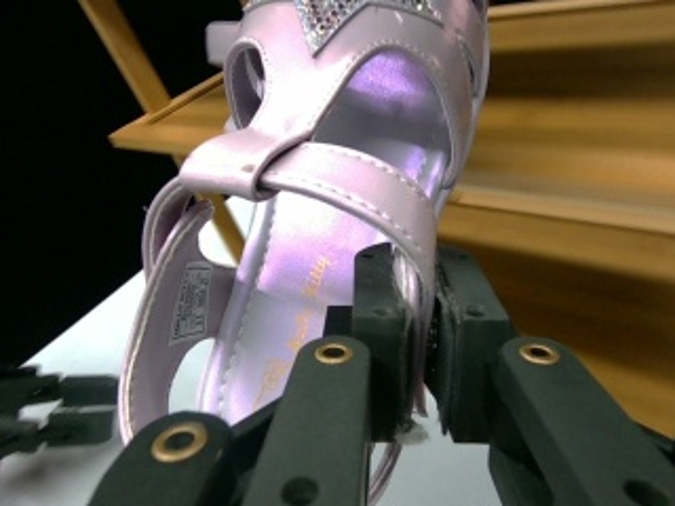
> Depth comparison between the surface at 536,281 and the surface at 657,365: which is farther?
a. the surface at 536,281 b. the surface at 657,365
a
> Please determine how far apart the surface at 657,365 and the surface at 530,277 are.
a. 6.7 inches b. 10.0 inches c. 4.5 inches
c
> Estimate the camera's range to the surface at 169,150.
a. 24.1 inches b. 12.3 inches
b
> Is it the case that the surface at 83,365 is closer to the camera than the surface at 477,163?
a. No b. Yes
a
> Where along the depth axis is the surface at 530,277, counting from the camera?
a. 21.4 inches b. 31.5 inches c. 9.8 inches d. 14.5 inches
d
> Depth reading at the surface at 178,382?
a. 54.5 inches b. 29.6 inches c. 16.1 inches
c
